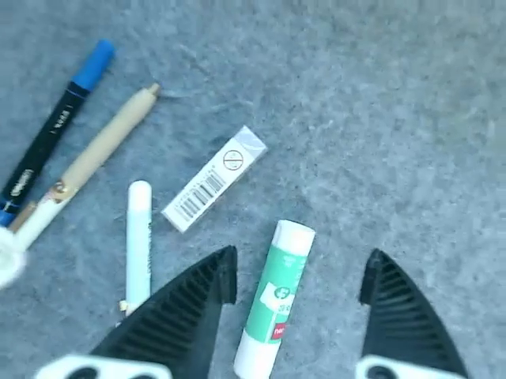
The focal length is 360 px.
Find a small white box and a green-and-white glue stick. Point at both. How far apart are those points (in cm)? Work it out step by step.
Small white box: at (213, 180), depth ≈ 17.5 cm
Green-and-white glue stick: at (273, 305), depth ≈ 17.5 cm
Difference across the image ≈ 6.8 cm
Depth difference = 17.5 − 17.5 = 0.0 cm
Total distance = √(difference across the image² + depth difference²) = √(6.8² + 0.0²) = 6.8 cm
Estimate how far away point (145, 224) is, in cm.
18.5
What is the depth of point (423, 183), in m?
0.19
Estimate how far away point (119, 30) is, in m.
0.19
